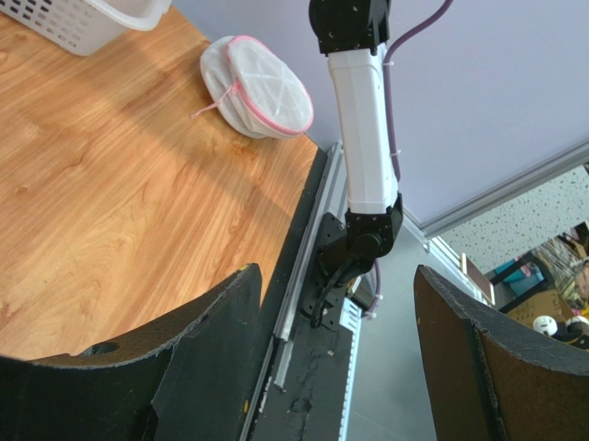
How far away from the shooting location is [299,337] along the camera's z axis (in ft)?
1.662

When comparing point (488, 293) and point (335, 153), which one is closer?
point (335, 153)

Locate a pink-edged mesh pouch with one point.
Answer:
(259, 84)

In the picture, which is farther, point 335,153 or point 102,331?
point 335,153

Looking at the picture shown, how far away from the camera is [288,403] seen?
0.451 metres

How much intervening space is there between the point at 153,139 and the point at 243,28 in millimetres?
319

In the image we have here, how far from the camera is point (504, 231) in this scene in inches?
98.36

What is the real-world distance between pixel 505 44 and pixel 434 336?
0.674 m

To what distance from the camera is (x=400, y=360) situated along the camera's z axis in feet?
2.038

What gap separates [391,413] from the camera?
55.2cm

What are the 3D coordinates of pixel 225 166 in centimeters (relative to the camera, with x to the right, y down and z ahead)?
(-9.3, -7.4, 56.3)

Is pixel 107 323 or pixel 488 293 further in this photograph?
pixel 488 293

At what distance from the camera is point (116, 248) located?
1.339 feet

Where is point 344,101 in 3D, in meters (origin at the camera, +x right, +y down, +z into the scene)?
(0.056, -0.132, 0.437)

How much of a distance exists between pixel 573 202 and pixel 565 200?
53 mm

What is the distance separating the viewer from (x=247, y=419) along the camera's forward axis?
41.9 cm

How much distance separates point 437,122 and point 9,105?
0.631 meters

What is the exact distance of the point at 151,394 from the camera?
0.214 ft
